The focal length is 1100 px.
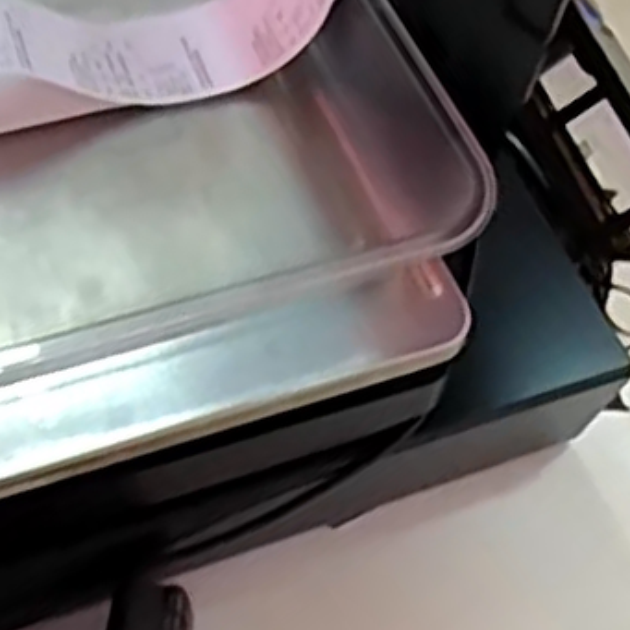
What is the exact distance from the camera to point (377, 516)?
2.044 feet

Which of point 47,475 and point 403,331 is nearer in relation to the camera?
point 47,475

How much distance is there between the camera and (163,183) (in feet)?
1.618

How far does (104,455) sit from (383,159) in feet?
0.600

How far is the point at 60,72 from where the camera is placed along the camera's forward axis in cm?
48.6

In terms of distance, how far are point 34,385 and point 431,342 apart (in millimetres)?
171

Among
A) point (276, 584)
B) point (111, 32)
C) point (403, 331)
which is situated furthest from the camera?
point (276, 584)

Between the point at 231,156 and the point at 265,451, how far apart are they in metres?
0.137

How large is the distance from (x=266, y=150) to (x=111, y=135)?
2.88 inches

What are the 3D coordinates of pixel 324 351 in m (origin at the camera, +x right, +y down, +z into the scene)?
(0.004, 0.015, 0.468)

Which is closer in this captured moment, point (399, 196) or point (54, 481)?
point (54, 481)

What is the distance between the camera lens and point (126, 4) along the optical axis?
1.809ft

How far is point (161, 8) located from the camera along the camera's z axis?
0.551 metres

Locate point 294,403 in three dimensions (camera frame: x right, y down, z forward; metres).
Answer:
(-0.009, 0.037, 0.466)

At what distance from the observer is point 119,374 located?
442 millimetres

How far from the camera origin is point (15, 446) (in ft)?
1.394

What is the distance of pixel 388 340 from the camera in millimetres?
479

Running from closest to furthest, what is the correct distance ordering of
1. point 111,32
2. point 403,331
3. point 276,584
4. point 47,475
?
point 47,475
point 403,331
point 111,32
point 276,584

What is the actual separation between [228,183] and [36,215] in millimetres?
89

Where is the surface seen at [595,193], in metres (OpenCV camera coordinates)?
(0.166, -0.073, 0.666)

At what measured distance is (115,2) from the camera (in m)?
0.548

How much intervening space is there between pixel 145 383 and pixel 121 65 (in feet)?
0.551
